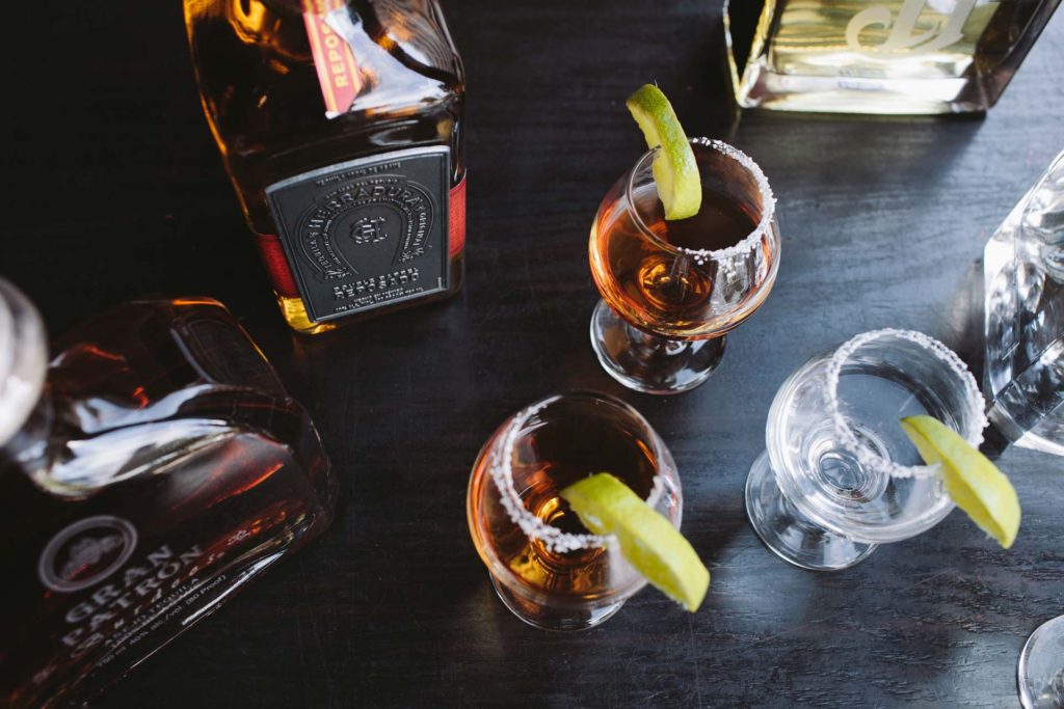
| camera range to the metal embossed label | 57.1 centimeters. |
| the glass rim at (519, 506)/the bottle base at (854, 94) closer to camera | The glass rim. |
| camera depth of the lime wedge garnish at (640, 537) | 49.3 centimeters. |
